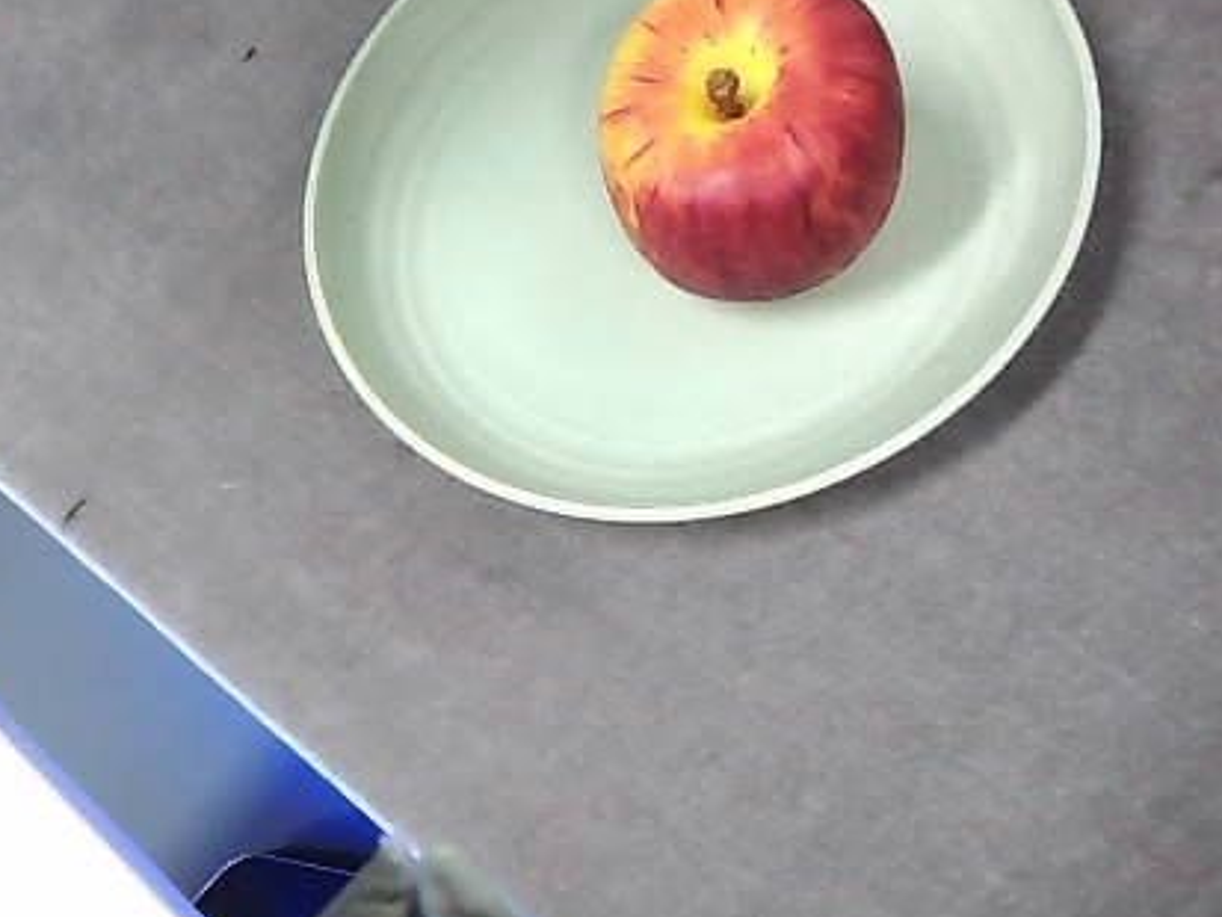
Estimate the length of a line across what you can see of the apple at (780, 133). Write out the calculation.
Physical size ≈ 6.7 cm
Opposite edges: (599, 133), (903, 133)
Size in the image = 903 − 599 = 304 px
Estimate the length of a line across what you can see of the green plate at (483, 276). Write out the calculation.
Physical size ≈ 19.5 cm
Opposite edges: (303, 221), (1087, 221)
Size in the image = 1087 − 303 = 784 px
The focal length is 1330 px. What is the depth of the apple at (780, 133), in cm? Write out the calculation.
Depth = focal length × physical size / size in the image = 1330 × 6.7 / 304 = 29.3 cm
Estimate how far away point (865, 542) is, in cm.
32.3
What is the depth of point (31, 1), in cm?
45.7
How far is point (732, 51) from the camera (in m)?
0.29
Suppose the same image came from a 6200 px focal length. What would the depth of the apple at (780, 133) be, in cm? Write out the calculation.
Depth = focal length × physical size / size in the image = 6200 × 6.7 / 304 = 136.6 cm
